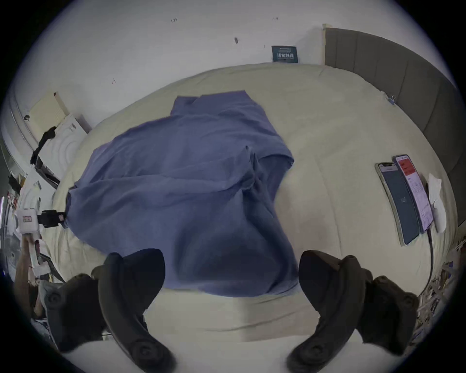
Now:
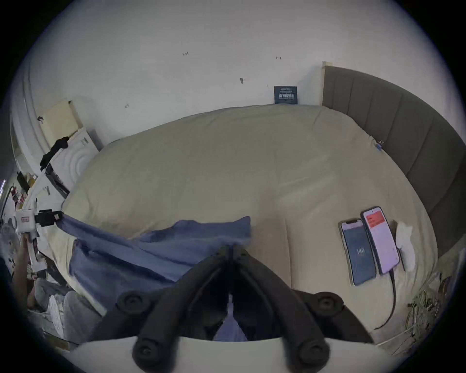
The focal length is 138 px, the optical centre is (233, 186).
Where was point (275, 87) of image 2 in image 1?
[273, 47]
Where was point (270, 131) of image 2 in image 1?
[273, 78]
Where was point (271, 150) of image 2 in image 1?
[278, 91]
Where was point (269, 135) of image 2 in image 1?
[273, 81]
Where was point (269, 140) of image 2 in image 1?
[274, 84]
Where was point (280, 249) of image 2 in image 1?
[316, 193]
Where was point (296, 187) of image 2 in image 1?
[318, 122]
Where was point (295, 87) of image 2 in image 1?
[294, 47]
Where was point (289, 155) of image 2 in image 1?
[300, 95]
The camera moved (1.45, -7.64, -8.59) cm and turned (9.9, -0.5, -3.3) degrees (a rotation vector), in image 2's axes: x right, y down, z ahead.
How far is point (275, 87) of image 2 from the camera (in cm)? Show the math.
In image 1: (273, 47)
Lens distortion: too large to triangulate
Depth ≈ 79.3 cm
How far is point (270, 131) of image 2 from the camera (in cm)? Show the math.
In image 1: (273, 78)
Lens distortion: too large to triangulate
Depth ≈ 51.0 cm
